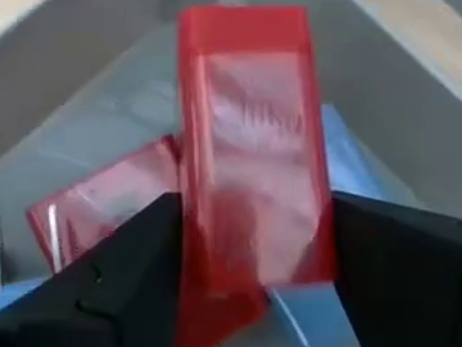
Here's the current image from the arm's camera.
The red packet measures 28 mm across.
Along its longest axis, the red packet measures 57 mm.
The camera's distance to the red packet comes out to 95 mm.
